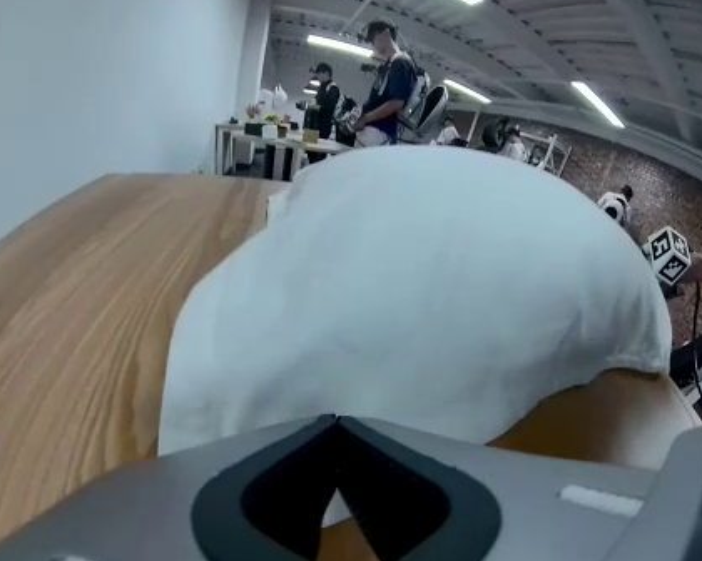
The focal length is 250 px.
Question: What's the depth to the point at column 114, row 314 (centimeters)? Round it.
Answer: 16

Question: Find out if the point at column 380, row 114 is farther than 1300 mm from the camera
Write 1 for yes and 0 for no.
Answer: 1

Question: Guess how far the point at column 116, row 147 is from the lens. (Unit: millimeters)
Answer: 783

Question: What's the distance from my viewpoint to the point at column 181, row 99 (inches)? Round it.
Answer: 53

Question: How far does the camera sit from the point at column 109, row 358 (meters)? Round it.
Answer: 0.13

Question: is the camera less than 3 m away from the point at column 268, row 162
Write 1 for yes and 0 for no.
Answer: 1

